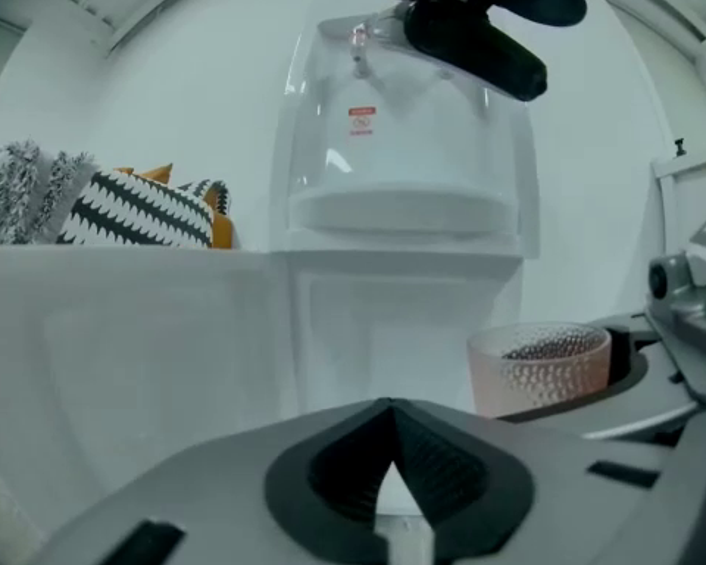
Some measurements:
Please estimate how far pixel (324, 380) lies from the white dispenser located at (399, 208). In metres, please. 0.252 m
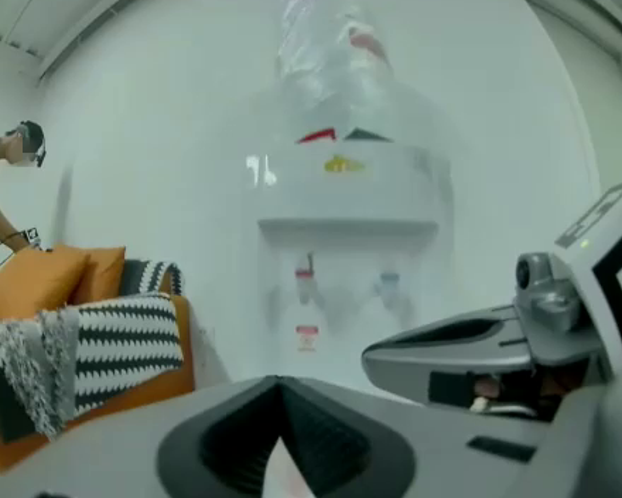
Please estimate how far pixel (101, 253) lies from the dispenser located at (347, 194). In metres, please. 0.855 m
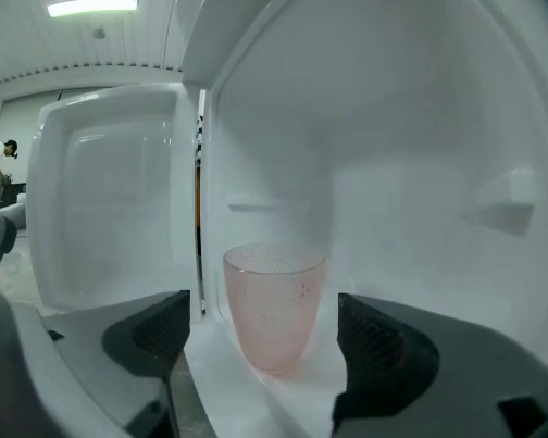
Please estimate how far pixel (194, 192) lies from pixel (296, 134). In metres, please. 0.186 m
